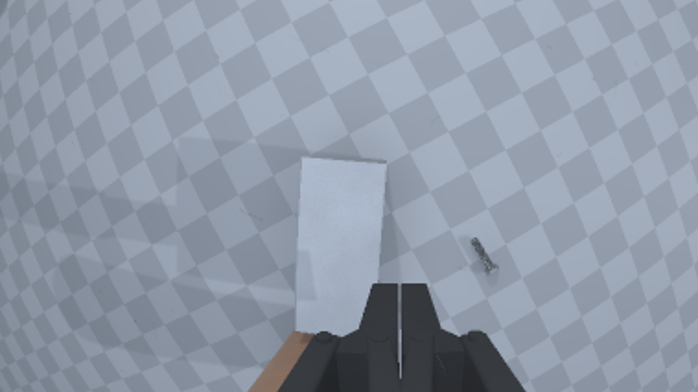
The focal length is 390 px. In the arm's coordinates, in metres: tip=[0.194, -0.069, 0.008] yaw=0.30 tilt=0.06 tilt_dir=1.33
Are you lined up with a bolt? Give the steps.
Bolt: at (485, 258)
Where the gripper would land: (394, 252)
Gap right in the picture ≈ 0.054 m
Gap up in the picture ≈ -0.004 m
Picture right, in the arm's axes = (cos(yaw), sin(yaw)) = (cos(0.30), sin(0.30)) = (0.955, 0.296)
Picture up, in the arm's axes = (-sin(yaw), cos(yaw)) = (-0.296, 0.955)
Move = gap right · picture right + gap up · picture up = 0.054 · (0.955, 0.296) + (-0.004) · (-0.296, 0.955) = (0.053, 0.012) m
Target = tip + move = (0.194, -0.069) + (0.053, 0.012) = (0.247, -0.057) m
Distance to move = √(0.053² + 0.012²) = 0.054 m
Lined up (within 0.02 m)? 0.054 ≥ 0.02, so no
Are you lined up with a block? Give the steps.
Block: at (338, 241)
Where the gripper would land: (394, 252)
Gap right in the picture ≈ -0.026 m
Gap up in the picture ≈ 0.021 m
Picture right, in the arm's axes = (cos(yaw), sin(yaw)) = (cos(0.30), sin(0.30)) = (0.955, 0.296)
Picture up, in the arm's axes = (-sin(yaw), cos(yaw)) = (-0.296, 0.955)
Move = gap right · picture right + gap up · picture up = -0.026 · (0.955, 0.296) + 0.021 · (-0.296, 0.955) = (-0.031, 0.012) m
Target = tip + move = (0.194, -0.069) + (-0.031, 0.012) = (0.163, -0.057) m
Distance to move = √((-0.031)² + 0.012²) = 0.033 m
Lined up (within 0.02 m)? 0.033 ≥ 0.02, so no
